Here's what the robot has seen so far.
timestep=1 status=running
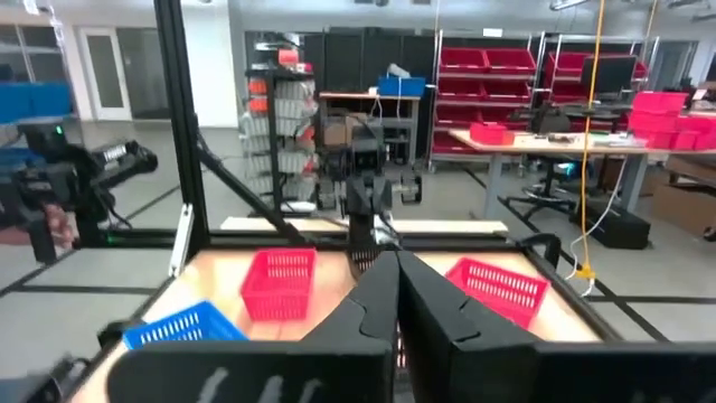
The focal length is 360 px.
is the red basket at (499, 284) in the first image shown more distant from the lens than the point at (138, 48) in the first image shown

no

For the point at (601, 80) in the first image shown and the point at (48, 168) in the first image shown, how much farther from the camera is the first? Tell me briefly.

by 2.87 metres

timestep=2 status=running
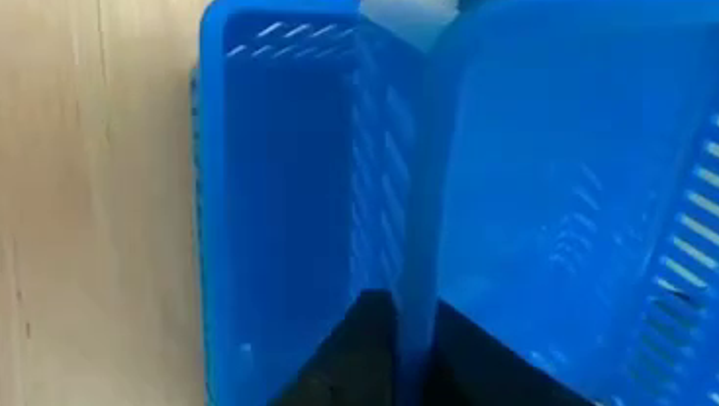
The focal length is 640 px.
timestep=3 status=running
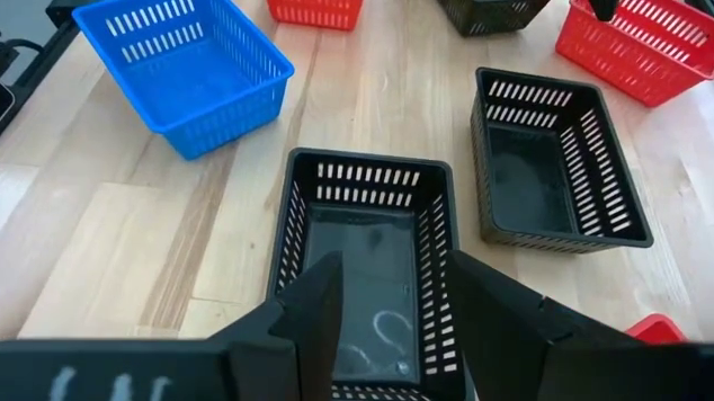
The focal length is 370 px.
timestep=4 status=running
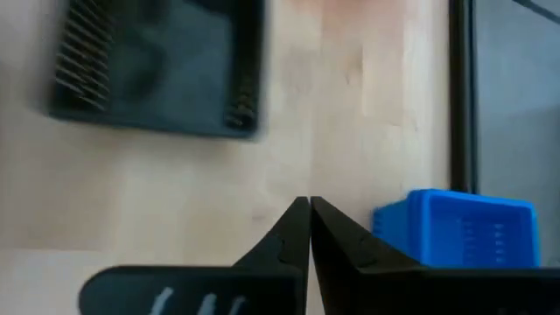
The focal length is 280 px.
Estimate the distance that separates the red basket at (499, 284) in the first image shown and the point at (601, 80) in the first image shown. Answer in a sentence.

My estimate is 3.73 metres.

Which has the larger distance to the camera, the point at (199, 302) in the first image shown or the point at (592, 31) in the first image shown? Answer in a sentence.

The point at (592, 31) in the first image shown lies farther out.

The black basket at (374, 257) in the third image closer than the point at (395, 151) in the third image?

yes

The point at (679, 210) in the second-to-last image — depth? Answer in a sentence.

The depth is 0.32 metres.

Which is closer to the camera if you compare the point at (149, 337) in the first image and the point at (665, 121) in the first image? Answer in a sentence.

I'd say the point at (149, 337) in the first image.

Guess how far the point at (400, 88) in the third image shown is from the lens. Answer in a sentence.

That's 0.36 metres.

